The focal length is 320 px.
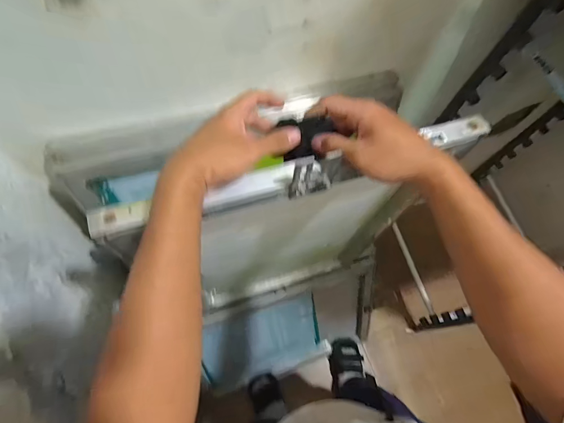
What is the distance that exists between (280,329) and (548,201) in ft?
3.626

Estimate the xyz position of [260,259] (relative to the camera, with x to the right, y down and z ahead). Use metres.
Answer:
(-0.047, 0.104, 0.689)

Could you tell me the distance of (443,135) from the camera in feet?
1.242

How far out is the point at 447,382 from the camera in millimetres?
1211

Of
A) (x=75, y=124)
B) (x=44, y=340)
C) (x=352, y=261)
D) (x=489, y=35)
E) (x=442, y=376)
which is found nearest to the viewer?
(x=44, y=340)

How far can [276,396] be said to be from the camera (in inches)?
46.08

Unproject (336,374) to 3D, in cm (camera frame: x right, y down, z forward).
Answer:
(20.9, 63.1, 123.1)

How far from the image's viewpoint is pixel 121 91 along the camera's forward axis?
1.907 feet

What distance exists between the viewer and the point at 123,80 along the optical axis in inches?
22.70

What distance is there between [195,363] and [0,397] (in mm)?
301

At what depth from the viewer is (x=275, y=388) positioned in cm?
117.6

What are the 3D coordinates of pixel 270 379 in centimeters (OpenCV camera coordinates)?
(-4.2, 61.8, 116.9)

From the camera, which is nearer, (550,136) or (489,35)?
(489,35)

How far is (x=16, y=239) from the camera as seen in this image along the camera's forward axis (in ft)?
1.648

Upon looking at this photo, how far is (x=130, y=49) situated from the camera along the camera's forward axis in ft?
1.822

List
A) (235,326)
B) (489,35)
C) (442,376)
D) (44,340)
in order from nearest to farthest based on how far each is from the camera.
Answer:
(44,340)
(489,35)
(235,326)
(442,376)

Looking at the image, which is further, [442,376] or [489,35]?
[442,376]

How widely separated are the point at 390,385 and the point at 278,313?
0.580m

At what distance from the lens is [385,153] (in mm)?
306

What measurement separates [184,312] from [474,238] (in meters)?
0.264

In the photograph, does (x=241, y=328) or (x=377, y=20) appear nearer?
(x=377, y=20)

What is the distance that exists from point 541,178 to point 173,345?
4.716ft

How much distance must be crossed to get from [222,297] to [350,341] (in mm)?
617
